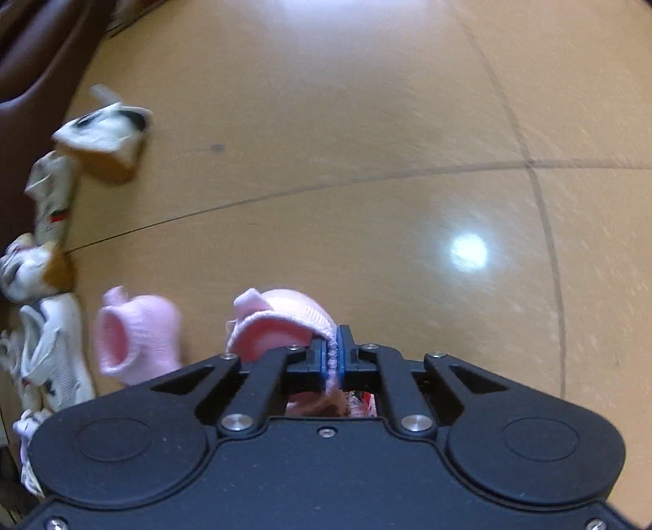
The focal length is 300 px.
> Along the viewing direction, how far away is the baby shoe at <285, 314> in inches? Roughly is fine. Number only.
5
> how much further back is point <167, 35> compared to point <245, 200>
Measure in inches. Roughly is fine. Number only.
3
> Does the gap between the lens and point <173, 256> exceed 3.4 in?
Yes
> Give the range difference of point <557, 240> relative to point <272, 392>. Measure in inches. Roughly is fine. Number only.
4
> Length of the straight line joining point <485, 99> and the baby shoe at <285, 314> in inches? Roughly is fine. Number only.
8
> distance from camera to point <485, 99> in inches? Roughly is fine. Number only.
7
